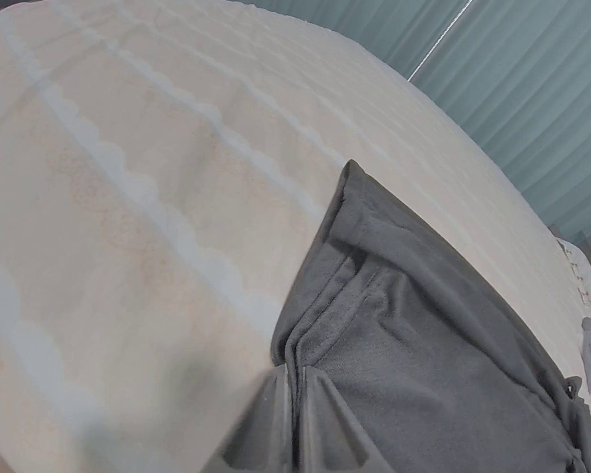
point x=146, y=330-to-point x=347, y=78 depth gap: 33.0 cm
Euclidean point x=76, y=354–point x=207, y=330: 5.0 cm
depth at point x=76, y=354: 6.4 cm
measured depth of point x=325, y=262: 13.5 cm
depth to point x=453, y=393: 12.2 cm
